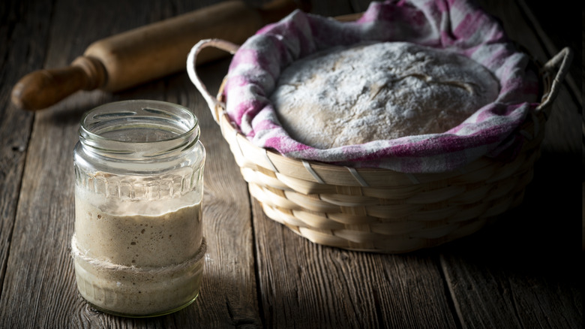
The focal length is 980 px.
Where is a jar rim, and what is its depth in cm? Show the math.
Position in the image: (139, 129)
Edges: (79, 131), (199, 129)
Size in pixels = sqrt((199 - 79)^2 + (131 - 129)^2) = 120 px
Actual size: about 8.3 cm
Depth = focal length * actual size / size in pixels = 980 * 8.3 / 120 = 67.8 cm
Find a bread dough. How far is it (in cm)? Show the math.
Position in the image: (378, 94)
Edges: (272, 103), (497, 83)
Size in pixels = sqrt((497 - 272)^2 + (103 - 83)^2) = 226 px
Actual size: about 18.2 cm
Depth = focal length * actual size / size in pixels = 980 * 18.2 / 226 = 78.9 cm
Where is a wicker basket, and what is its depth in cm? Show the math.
Position in the image: (385, 192)
Edges: (250, 186), (529, 180)
Size in pixels = sqrt((529 - 250)^2 + (186 - 180)^2) = 279 px
Actual size: about 21.3 cm
Depth = focal length * actual size / size in pixels = 980 * 21.3 / 279 = 74.8 cm
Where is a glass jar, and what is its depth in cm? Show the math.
Position in the image: (139, 208)
Edges: (137, 316), (139, 100)
Size in pixels = sqrt((139 - 137)^2 + (316 - 100)^2) = 216 px
Actual size: about 14.8 cm
Depth = focal length * actual size / size in pixels = 980 * 14.8 / 216 = 67.1 cm
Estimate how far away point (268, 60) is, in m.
0.83
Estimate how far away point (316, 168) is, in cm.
71.0
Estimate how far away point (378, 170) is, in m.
0.70
